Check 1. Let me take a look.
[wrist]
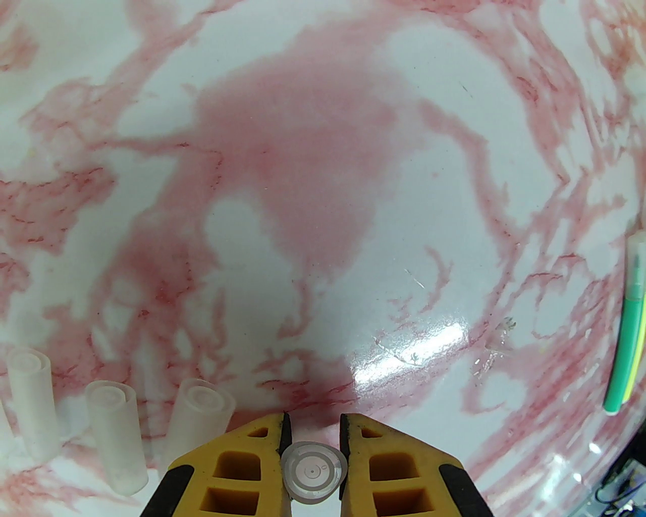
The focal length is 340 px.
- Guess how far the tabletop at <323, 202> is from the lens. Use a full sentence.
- The distance from the camera to the tabletop at <323, 202> comes out to 83 millimetres.
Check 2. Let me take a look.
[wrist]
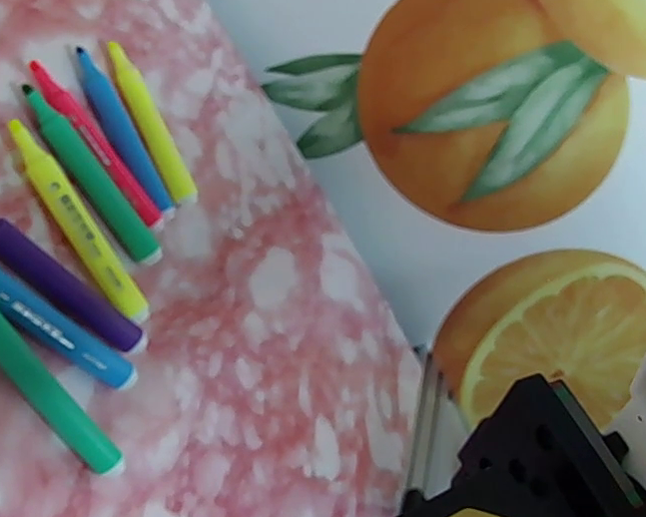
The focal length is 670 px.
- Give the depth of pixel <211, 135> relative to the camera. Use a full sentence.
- The camera sees pixel <211, 135> at a depth of 503 millimetres.
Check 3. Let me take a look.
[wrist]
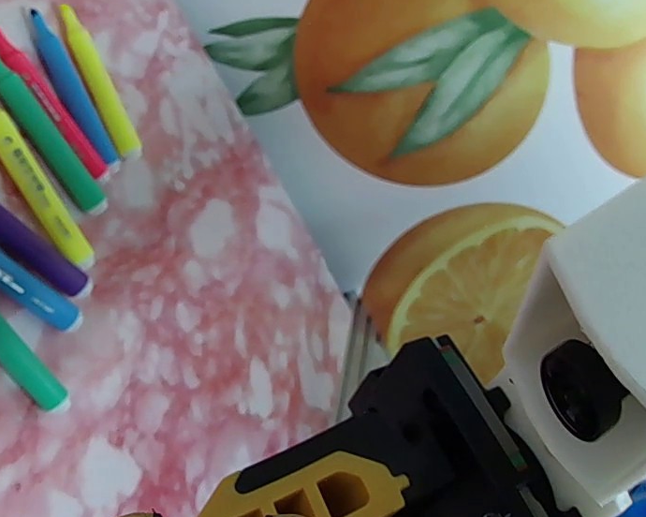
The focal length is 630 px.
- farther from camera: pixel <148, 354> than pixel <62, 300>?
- yes
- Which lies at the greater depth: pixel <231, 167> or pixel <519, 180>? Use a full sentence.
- Comparing how far pixel <231, 167> and pixel <519, 180> are from the camera, the farther is pixel <519, 180>.
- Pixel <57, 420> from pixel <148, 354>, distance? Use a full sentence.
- Pixel <148, 354> lies at a distance from pixel <57, 420> of about 92 millimetres.
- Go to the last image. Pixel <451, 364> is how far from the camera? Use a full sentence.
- From where the picture was taken, pixel <451, 364> is about 159 millimetres away.
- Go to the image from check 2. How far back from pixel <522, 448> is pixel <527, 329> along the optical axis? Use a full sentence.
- Along the optical axis, pixel <527, 329> is offset behind pixel <522, 448> by 565 millimetres.
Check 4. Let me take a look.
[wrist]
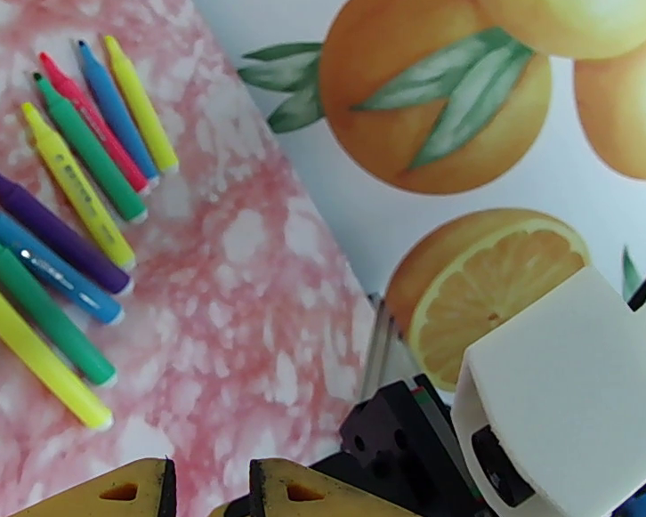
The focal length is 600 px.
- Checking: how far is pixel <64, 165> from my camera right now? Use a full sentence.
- In camera coordinates, pixel <64, 165> has a depth of 335 millimetres.
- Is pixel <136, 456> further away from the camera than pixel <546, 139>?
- no
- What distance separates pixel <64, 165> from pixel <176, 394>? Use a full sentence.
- The estimated distance from pixel <176, 394> to pixel <64, 165> is 163 millimetres.
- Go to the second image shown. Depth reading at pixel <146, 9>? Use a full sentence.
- Pixel <146, 9> appears at a camera distance of 486 millimetres.
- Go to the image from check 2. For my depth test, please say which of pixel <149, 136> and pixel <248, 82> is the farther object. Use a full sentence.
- Between pixel <149, 136> and pixel <248, 82>, the more distant from the lens is pixel <248, 82>.
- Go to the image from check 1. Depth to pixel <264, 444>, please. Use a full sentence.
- From the lens, pixel <264, 444> is about 72 millimetres away.
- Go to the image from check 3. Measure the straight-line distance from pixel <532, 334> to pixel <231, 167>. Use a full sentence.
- The vector from pixel <532, 334> to pixel <231, 167> has a length of 486 millimetres.
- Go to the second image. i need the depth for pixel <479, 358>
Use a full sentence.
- Pixel <479, 358> lies at roughly 751 millimetres from the camera.
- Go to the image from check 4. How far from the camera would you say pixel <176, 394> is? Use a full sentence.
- Pixel <176, 394> sits 380 millimetres from the camera.
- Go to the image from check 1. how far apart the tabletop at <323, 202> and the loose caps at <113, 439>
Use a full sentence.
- As the crow flies, the tabletop at <323, 202> to the loose caps at <113, 439> is 96 millimetres.
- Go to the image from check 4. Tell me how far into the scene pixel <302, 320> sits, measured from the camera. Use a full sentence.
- From the lens, pixel <302, 320> is about 574 millimetres away.
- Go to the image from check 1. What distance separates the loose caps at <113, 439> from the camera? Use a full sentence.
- Looking through the camera, the loose caps at <113, 439> are about 81 millimetres away.
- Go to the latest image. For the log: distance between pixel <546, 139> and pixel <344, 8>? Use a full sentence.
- The vector from pixel <546, 139> to pixel <344, 8> has a length of 276 millimetres.
